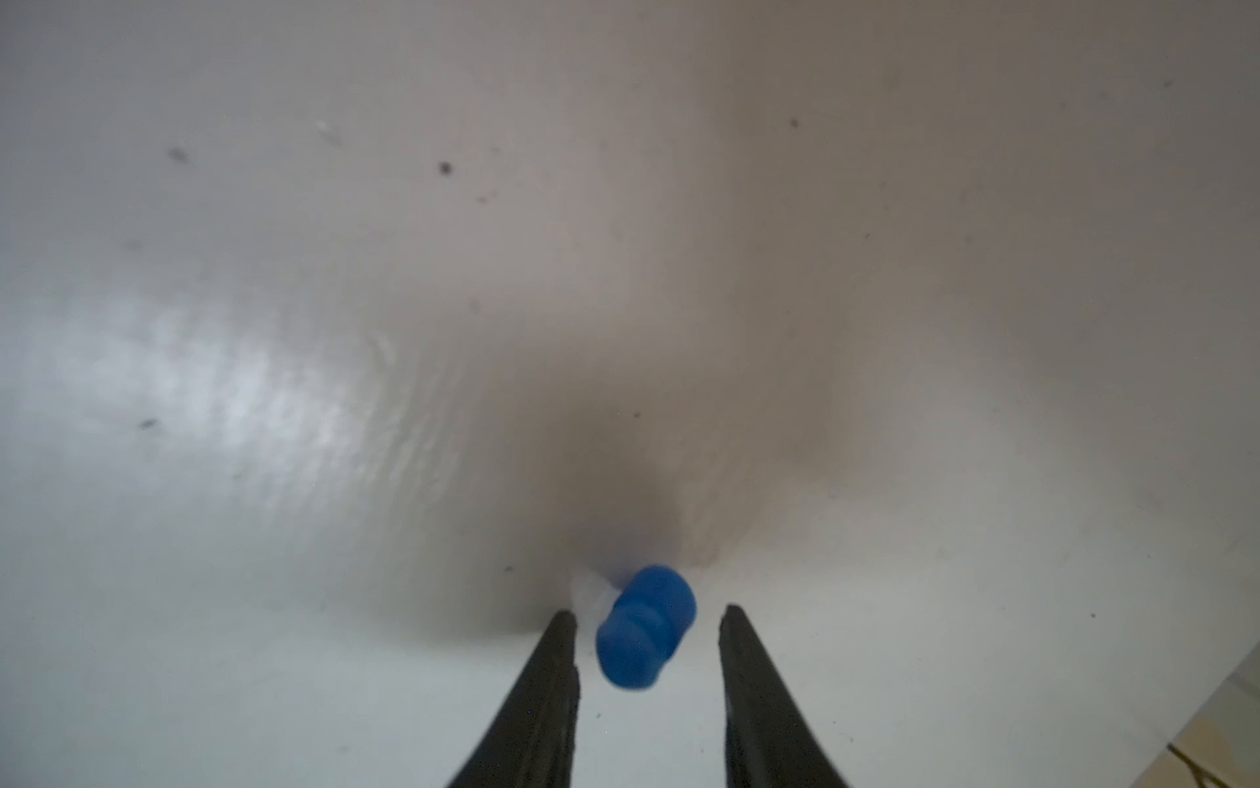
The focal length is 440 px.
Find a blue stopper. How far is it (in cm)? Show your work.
Position in the image: (640, 633)
Endpoints: (610, 681), (678, 574)
Size in pixels = sqrt((678 - 610)^2 + (681 - 574)^2) = 127 px
True size ≈ 2.7 cm
Depth = focal length * true size / size in pixels = 440 * 2.7 / 127 = 9.4 cm
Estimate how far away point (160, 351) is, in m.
0.06
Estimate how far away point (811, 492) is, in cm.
11.7
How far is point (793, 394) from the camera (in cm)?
10.3
